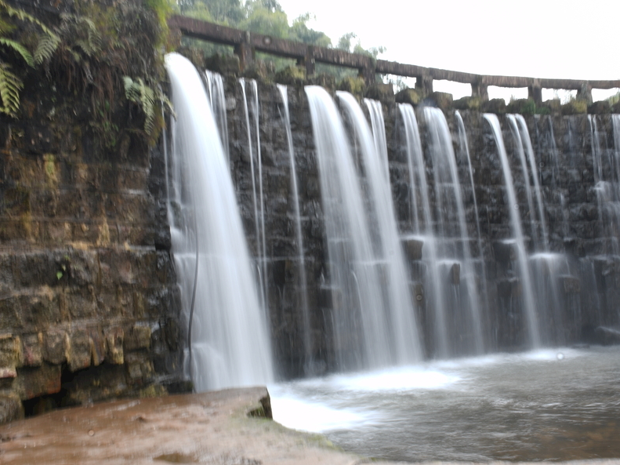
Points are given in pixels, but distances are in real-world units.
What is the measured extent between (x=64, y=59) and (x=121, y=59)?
70cm

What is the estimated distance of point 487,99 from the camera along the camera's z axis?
14747 millimetres

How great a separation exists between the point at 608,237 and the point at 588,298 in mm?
1803

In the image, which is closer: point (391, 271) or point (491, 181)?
point (391, 271)

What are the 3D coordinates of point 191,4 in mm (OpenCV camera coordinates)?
(-7386, -14256, 34204)

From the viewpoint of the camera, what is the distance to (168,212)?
27.7 feet

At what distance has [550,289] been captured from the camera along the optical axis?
13907mm

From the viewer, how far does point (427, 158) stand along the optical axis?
12.9 m

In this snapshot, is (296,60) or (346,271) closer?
(346,271)

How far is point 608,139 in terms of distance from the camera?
15.1 m

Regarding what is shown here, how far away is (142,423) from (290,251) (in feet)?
18.5

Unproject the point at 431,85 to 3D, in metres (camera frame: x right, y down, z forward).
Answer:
(3.30, -3.99, 14.69)

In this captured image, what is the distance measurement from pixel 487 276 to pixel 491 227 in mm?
1252

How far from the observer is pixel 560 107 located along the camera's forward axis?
595 inches

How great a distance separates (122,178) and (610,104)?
46.8ft

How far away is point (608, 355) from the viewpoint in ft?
38.9

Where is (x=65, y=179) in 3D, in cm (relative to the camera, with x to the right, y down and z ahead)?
(-275, -59, 618)

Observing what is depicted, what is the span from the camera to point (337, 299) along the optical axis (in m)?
10.4

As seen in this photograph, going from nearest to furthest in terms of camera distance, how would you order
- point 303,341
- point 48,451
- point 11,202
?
point 48,451, point 11,202, point 303,341

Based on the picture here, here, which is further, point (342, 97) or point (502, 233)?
point (502, 233)

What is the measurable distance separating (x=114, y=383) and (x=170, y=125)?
13.8 ft

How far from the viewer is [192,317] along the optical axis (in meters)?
7.80

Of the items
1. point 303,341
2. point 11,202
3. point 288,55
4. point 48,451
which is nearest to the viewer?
point 48,451
